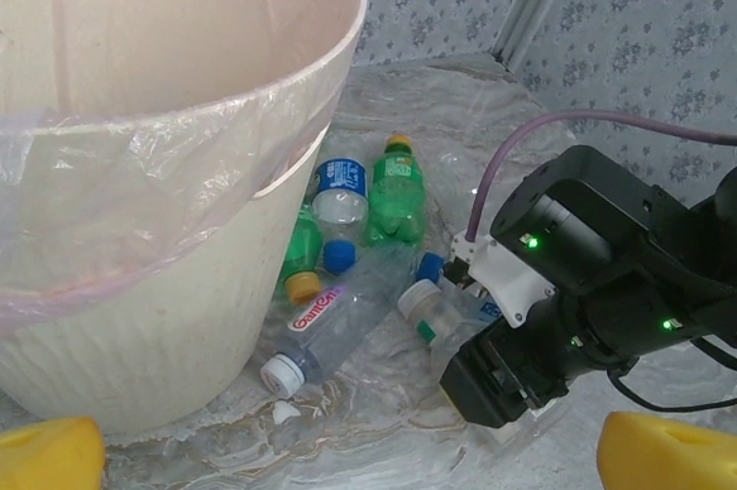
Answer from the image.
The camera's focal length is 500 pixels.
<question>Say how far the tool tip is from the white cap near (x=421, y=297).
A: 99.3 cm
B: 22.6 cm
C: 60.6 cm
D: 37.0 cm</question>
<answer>D</answer>
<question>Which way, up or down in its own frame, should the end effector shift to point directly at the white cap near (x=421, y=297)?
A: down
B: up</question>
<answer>A</answer>
